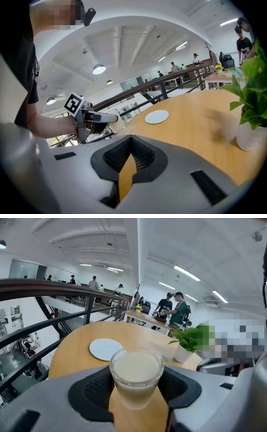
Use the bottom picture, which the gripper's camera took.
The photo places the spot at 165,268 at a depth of 12.5 ft.
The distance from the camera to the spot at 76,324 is 12.6 ft.
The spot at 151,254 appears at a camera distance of 10.0 ft.
